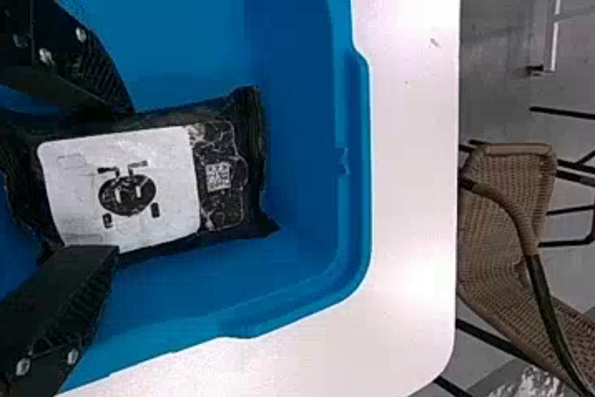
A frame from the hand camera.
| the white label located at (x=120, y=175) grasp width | 66 millimetres |
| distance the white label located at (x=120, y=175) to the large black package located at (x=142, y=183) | 11 millimetres |
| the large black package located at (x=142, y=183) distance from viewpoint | 169 millimetres |
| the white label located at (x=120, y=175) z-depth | 163 millimetres |
